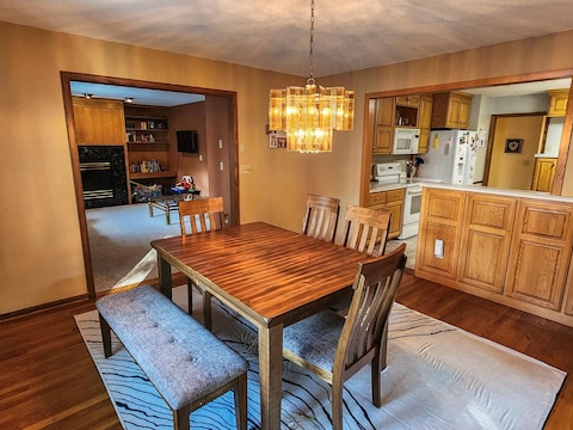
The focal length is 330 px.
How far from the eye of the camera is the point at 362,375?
83.0 inches

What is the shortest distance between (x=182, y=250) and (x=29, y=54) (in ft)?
6.57

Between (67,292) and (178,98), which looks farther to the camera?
(178,98)

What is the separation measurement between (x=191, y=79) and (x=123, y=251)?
2.42 meters

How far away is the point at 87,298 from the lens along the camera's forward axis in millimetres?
3065

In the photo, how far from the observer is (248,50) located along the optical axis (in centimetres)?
318

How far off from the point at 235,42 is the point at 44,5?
4.56 ft

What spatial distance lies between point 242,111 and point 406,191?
2.77m

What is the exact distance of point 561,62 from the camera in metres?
2.65

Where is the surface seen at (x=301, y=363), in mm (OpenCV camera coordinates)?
(75, 763, 1680)

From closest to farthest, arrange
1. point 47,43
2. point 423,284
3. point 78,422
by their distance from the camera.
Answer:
point 78,422 < point 47,43 < point 423,284

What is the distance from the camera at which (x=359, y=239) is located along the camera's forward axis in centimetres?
251

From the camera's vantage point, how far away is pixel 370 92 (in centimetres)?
393

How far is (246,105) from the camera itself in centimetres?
395

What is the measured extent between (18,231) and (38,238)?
0.50ft

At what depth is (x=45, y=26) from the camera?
2.52 metres

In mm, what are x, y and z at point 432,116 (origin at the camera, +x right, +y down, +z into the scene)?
(2377, -1603, 5362)

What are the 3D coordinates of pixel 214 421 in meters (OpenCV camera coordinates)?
(-0.39, 1.11, 1.75)

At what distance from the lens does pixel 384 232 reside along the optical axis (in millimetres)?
2272

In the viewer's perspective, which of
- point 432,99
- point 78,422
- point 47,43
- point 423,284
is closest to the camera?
point 78,422

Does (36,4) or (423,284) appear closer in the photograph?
(36,4)

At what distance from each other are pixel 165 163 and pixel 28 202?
20.9 feet

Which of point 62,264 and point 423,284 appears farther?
point 423,284
